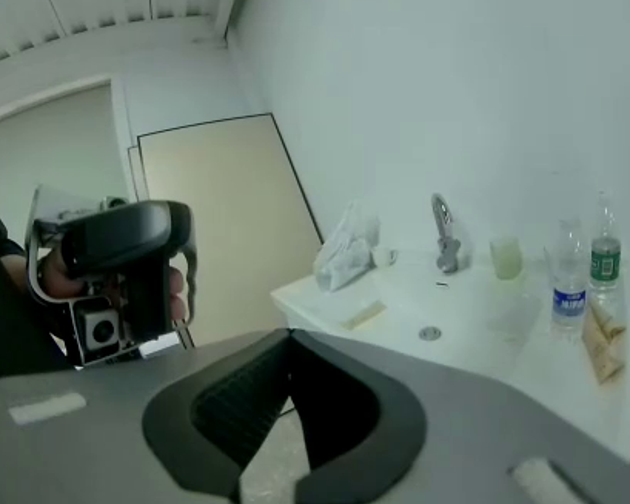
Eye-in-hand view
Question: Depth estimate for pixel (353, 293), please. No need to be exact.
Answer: Somewhere near 882 millimeters.

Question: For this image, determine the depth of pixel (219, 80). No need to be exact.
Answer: About 1414 millimeters.

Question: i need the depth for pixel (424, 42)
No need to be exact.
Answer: About 506 millimeters.

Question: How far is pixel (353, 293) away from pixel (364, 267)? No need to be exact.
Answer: ~121 millimeters

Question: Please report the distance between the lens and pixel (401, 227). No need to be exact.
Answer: The depth is 892 millimeters.

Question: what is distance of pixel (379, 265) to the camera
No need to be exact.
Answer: Roughly 947 millimeters from the viewpoint.

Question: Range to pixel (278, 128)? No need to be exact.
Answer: Pixel (278, 128) sits about 1388 millimeters away.

